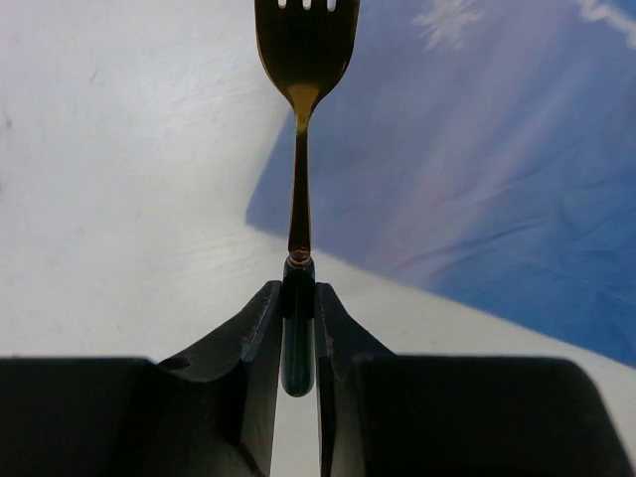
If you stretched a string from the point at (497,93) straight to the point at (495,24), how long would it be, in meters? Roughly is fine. Somewhere around 0.04 m.
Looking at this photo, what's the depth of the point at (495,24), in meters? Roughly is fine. The depth is 0.21 m.
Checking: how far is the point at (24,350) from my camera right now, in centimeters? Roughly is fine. 28 cm, roughly.
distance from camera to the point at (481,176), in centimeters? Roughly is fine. 25 cm from the camera.
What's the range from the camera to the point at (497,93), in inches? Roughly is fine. The camera is 9 in from the point at (497,93).
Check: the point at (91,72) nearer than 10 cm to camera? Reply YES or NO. NO
